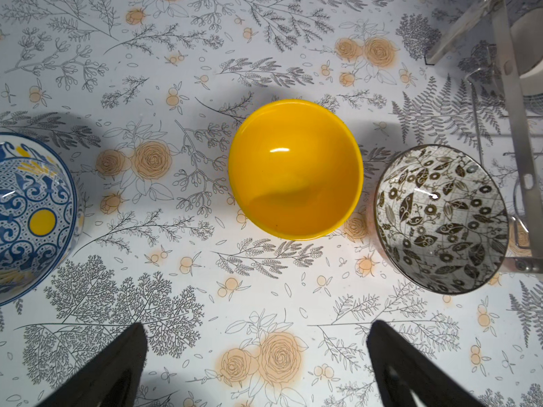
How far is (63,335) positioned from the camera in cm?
19.2

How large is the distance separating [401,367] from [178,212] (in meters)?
0.205

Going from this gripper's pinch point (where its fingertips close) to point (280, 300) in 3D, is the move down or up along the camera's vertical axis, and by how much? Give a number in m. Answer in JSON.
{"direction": "down", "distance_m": 0.039}

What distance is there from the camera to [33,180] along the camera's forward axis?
7.61 inches

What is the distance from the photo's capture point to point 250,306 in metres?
0.221

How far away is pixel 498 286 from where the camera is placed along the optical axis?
10.38 inches

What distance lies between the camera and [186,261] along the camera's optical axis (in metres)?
0.218

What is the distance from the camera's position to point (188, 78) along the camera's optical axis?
0.248 meters

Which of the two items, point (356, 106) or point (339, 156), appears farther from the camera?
point (356, 106)

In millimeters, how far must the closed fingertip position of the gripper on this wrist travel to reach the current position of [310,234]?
97

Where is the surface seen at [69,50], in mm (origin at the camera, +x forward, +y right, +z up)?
(233, -222, 157)

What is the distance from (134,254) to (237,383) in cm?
14.7

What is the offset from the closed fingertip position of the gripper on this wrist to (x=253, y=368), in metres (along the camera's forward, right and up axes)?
(0.117, -0.010, -0.094)

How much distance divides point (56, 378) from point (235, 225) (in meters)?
0.198

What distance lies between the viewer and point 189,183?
230mm

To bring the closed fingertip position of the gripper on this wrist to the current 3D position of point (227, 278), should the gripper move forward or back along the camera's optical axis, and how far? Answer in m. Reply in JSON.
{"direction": "forward", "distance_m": 0.126}

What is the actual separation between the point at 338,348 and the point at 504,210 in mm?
186

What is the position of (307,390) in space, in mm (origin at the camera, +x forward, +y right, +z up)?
(217, 32, -163)

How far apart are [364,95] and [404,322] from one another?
0.235m

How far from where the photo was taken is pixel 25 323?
18.9 centimetres

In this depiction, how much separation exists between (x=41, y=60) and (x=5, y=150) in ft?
0.411

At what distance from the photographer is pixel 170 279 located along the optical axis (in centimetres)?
21.3

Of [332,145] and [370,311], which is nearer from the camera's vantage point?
[332,145]

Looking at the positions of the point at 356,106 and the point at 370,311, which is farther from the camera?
the point at 356,106

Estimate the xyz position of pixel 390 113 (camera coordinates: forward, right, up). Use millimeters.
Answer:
(279, 137, 98)
